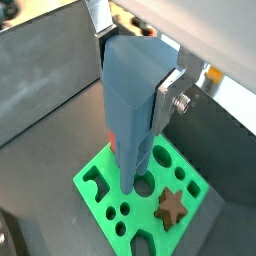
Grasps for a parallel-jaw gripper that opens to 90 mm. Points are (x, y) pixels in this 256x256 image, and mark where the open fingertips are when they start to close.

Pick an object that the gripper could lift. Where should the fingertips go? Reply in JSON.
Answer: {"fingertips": [[155, 191], [182, 230]]}

